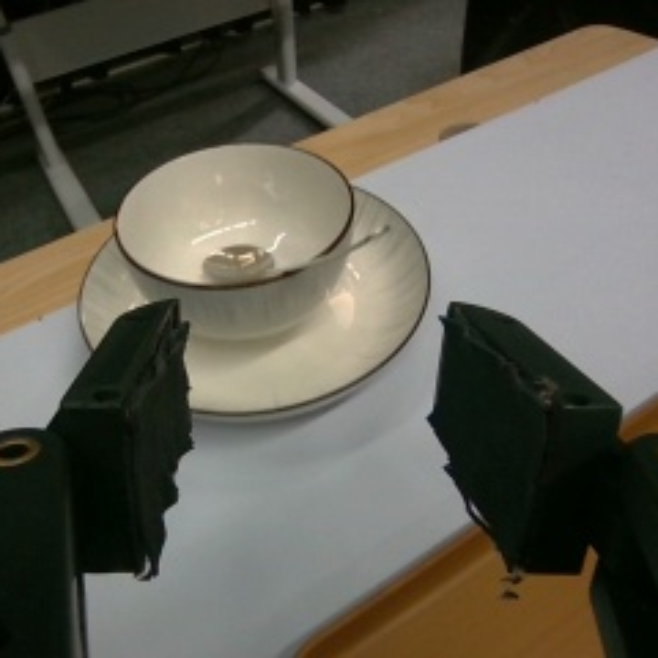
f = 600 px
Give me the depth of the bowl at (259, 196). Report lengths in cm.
The camera is 32.3cm from the bowl at (259, 196).

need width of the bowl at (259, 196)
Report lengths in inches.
Around 4.1in, I'd say.

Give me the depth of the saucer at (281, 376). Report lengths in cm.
Depth: 29.0cm.

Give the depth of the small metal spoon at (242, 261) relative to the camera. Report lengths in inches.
It's roughly 12.5in from the lens.

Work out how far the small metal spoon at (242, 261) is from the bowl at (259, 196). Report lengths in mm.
Estimated: 38mm.

